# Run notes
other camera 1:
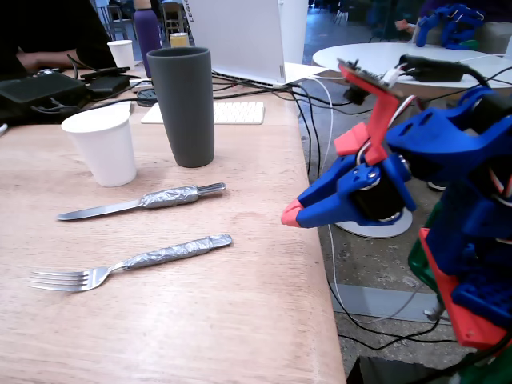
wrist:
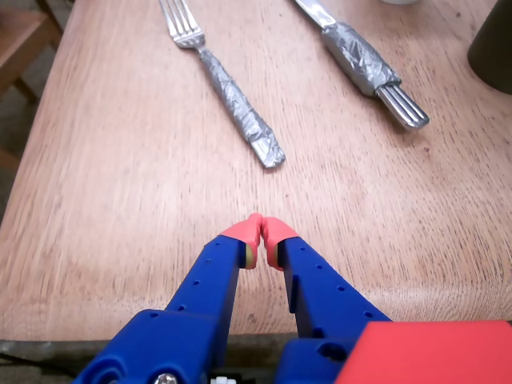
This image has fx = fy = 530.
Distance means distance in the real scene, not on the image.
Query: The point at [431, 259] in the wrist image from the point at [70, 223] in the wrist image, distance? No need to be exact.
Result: Approximately 14 cm.
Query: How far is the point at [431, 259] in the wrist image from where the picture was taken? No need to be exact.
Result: Approximately 19 cm.
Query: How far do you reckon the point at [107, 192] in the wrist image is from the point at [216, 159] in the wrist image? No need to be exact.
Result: Estimated: 5 cm.
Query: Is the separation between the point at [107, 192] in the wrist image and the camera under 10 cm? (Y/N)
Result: N
